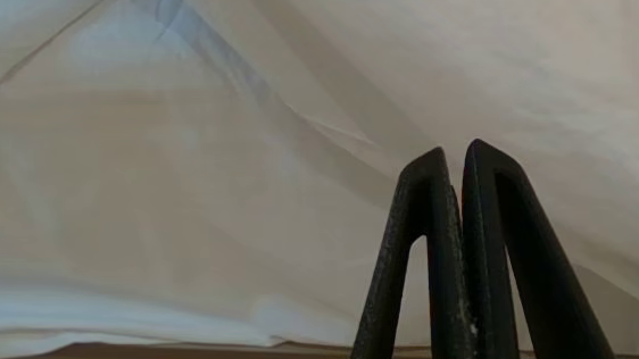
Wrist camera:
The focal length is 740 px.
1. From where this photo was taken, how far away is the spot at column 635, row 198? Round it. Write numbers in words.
Twenty-seven centimetres
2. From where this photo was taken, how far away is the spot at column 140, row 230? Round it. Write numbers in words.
Fifty-two centimetres
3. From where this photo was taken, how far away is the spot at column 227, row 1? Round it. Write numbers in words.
Thirty-four centimetres
